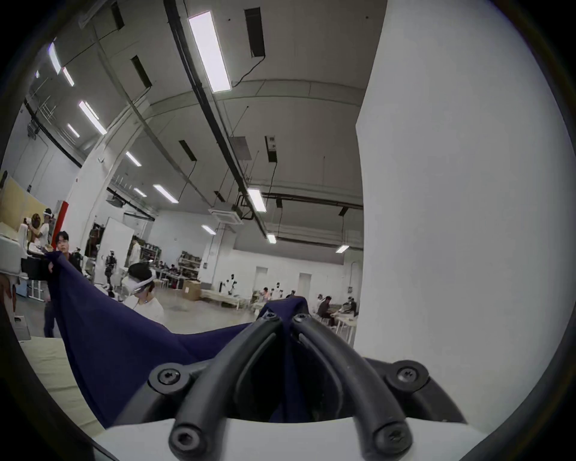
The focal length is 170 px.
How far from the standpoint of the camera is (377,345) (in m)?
0.654

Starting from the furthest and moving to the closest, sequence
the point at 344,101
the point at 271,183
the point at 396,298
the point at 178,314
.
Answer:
1. the point at 271,183
2. the point at 178,314
3. the point at 344,101
4. the point at 396,298

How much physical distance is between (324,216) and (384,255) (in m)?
8.268

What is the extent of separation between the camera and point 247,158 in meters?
5.621

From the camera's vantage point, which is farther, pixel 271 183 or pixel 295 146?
pixel 271 183

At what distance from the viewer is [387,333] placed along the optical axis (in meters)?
0.608

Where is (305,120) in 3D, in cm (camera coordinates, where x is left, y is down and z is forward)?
(-46.0, -291.7, 388.1)

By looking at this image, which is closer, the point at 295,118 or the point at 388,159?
the point at 388,159

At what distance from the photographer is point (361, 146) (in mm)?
1382

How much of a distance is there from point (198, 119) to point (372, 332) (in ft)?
19.414

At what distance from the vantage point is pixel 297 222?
991.4 centimetres

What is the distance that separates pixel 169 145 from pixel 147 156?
1797 millimetres

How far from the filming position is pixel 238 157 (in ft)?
18.266

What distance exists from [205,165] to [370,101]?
6634 mm

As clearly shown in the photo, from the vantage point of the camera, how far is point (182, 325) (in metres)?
3.076

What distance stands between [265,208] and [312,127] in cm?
264.0

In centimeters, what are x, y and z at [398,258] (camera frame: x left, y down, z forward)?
(-51.7, 12.8, 68.9)

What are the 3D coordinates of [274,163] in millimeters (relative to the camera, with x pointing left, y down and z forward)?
(473, -2362, 5695)

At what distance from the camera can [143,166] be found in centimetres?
606.1

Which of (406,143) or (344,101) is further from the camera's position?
(344,101)

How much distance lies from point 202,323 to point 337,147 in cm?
627.9

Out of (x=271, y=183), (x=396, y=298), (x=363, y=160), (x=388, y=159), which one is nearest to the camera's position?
(x=396, y=298)

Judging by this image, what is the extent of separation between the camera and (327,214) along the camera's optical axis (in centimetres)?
869.7
